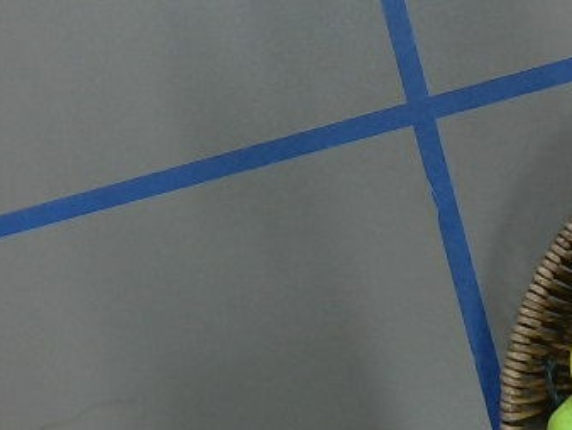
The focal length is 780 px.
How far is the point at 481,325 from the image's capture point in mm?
326

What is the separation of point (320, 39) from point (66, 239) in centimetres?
14.5

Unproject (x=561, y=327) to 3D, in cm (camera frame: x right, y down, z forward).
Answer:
(10.7, 4.4, 29.6)

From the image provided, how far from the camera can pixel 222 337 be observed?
0.348 meters

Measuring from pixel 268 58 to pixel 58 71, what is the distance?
0.319ft

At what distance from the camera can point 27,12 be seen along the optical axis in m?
0.372

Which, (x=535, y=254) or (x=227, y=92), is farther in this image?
(x=227, y=92)

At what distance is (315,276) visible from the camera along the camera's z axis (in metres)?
0.341

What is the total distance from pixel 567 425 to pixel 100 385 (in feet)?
0.663

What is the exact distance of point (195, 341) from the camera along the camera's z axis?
1.150 ft

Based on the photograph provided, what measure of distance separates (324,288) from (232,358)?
0.051 m

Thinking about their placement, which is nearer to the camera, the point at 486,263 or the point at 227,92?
the point at 486,263

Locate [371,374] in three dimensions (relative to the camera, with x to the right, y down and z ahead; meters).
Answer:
(0.037, 0.069, 0.335)

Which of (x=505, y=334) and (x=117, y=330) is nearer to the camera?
(x=505, y=334)

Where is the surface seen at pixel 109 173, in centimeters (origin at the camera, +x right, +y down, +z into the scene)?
(-7.9, -1.9, 36.1)

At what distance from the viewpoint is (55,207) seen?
1.201 feet

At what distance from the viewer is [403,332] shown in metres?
0.332

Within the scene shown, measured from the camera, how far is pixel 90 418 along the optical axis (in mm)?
359

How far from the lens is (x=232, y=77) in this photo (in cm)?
35.1

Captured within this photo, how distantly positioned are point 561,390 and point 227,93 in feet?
0.621

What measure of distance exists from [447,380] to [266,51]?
164 mm
